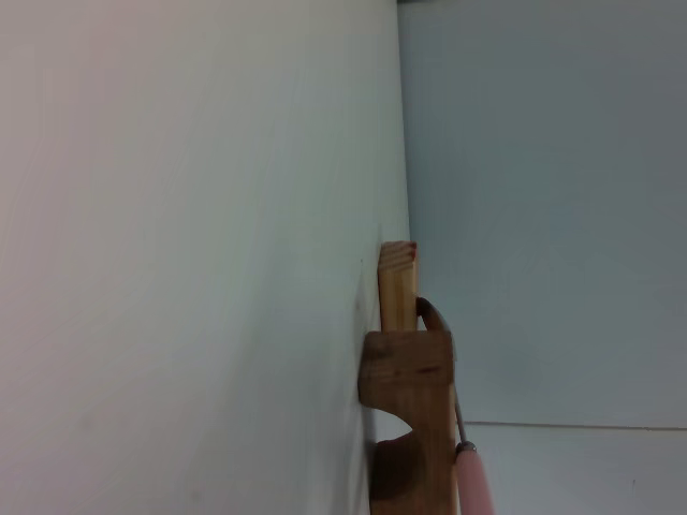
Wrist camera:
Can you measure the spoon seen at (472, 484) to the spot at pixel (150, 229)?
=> About 0.155 m apart.
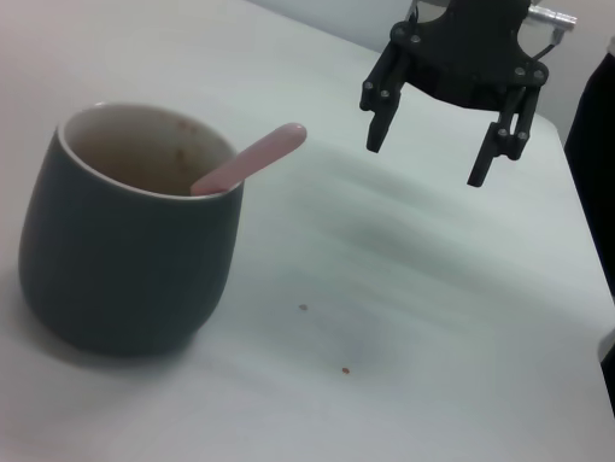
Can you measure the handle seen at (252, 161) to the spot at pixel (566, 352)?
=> About 0.253 m apart.
